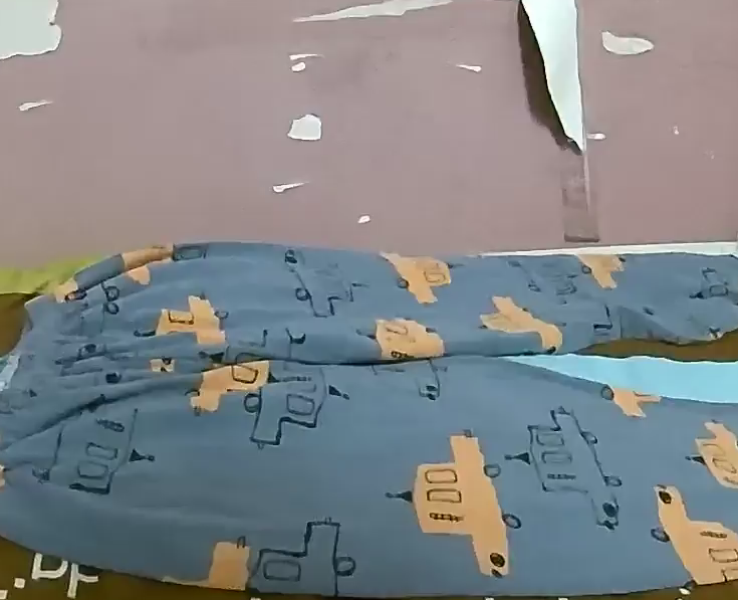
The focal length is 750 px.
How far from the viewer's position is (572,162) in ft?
2.399

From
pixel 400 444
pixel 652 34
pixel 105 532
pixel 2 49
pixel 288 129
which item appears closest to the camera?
pixel 105 532

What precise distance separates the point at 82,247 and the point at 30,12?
0.206m

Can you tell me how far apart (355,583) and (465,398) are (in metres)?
0.159

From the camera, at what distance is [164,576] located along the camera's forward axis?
286mm

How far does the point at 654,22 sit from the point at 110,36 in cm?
53.0

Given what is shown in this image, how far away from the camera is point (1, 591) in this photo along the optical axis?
25.9 centimetres

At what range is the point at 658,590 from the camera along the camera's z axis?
0.305m

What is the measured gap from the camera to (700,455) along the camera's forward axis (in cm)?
40.0

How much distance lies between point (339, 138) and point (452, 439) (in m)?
0.339

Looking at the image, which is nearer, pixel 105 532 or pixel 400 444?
pixel 105 532

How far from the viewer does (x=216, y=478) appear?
1.118 ft

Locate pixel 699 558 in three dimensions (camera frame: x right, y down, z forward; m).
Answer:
(0.166, 0.116, 0.323)

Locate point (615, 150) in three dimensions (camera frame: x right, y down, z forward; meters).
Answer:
(0.258, -0.163, 0.743)

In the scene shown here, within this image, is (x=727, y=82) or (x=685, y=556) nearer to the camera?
(x=685, y=556)

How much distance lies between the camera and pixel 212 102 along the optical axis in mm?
596

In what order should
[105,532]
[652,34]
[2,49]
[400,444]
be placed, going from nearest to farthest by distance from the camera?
[105,532], [400,444], [2,49], [652,34]

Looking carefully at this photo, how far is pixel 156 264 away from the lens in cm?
52.0

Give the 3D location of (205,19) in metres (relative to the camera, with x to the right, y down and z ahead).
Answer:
(-0.124, -0.234, 0.571)

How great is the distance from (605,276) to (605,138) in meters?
0.173

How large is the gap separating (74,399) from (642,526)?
0.995 feet

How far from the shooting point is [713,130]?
778mm

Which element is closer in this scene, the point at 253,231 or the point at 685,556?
the point at 685,556
